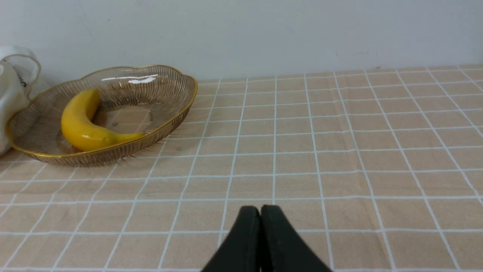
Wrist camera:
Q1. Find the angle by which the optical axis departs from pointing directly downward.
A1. 56 degrees

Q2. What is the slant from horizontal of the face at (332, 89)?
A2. 0 degrees

